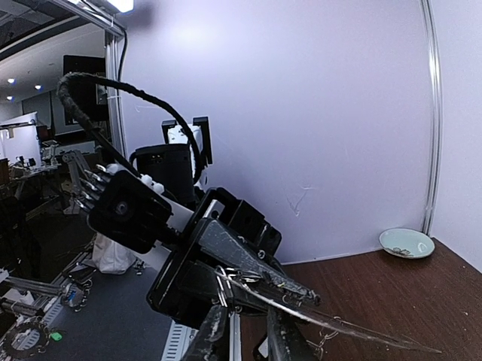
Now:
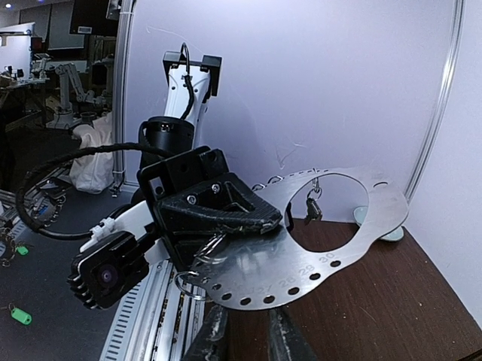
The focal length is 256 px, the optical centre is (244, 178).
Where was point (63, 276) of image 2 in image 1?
[99, 357]
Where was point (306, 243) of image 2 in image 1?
[336, 283]
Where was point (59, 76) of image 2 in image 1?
[67, 163]
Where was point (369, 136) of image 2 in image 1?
[375, 159]
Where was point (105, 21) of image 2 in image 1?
[98, 106]
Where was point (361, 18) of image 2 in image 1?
[335, 45]
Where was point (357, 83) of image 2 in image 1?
[349, 111]
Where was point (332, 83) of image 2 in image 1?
[325, 118]
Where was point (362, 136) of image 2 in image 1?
[369, 161]
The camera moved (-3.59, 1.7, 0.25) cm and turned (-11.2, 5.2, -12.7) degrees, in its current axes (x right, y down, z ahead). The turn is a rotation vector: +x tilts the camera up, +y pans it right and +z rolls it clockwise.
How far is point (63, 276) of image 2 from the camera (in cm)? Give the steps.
In image 1: (99, 357)
Lens distortion: too large to triangulate
Depth ≈ 40.6 cm
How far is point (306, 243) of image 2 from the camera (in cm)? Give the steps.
In image 1: (336, 283)
Lens distortion: too large to triangulate
Depth ≈ 66.7 cm
